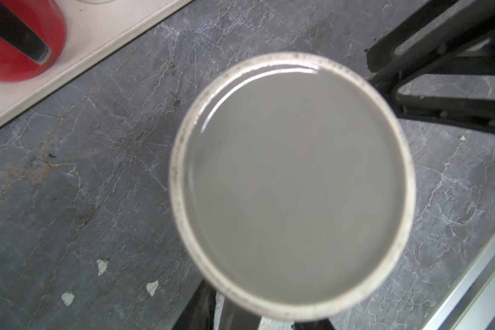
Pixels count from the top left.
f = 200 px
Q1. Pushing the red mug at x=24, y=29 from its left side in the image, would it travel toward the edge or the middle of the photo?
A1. the middle

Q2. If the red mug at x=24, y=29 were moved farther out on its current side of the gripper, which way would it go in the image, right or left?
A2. left

